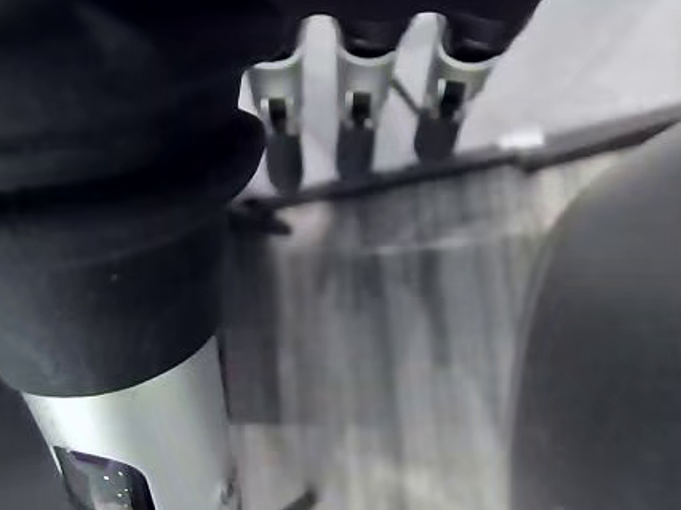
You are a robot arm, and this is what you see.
Question: what is distance of the spot at pixel column 413, row 216 to the camera
Use centimeters. Digits only.
Answer: 63.1

Question: Quick one: depth of the spot at pixel column 494, row 475, in centimeters? Digits only.
Answer: 56.7

Question: Is the separation between the spot at pixel column 581, row 152 and the camera under 130 centimetres? Yes or no?
Answer: Yes

Question: What's the depth to the spot at pixel column 451, row 429, in centimeters? Digits only.
Answer: 59.4

Question: Give me the depth of the spot at pixel column 155, row 376. Use centimeters. Digits only.
Answer: 7.3

